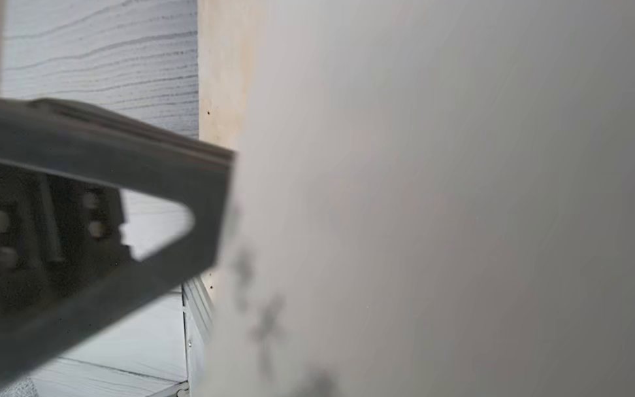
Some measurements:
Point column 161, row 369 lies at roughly 26.0 inches from the camera.
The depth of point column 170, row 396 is 27.1 inches.
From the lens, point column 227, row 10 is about 11.2 inches away.
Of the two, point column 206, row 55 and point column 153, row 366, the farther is point column 153, row 366.
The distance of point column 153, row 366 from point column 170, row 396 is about 2.9 inches.
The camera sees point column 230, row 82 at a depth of 11.9 inches.
